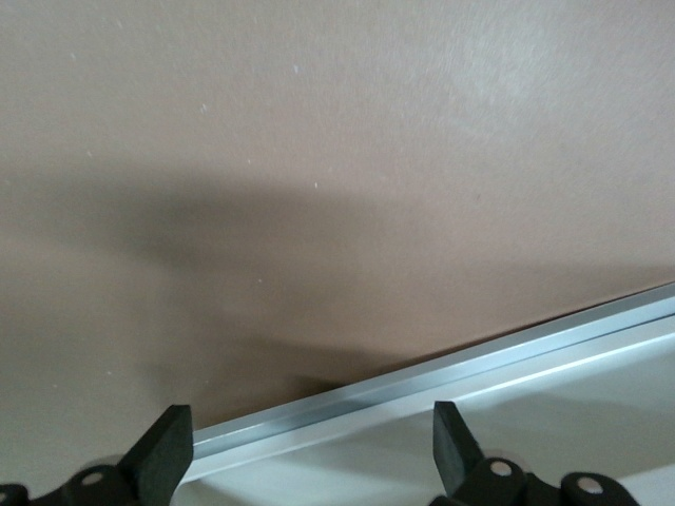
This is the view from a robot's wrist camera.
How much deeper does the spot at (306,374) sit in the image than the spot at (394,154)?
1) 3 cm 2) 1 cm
1
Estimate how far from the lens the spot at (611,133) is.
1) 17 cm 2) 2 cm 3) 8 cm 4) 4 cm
1
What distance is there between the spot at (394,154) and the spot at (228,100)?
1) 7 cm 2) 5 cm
1
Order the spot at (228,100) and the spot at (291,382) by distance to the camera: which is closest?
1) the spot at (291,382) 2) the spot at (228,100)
2
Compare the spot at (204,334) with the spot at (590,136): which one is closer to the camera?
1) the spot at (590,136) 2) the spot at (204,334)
1
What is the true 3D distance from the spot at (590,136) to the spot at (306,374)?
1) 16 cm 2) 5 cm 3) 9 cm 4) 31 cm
1
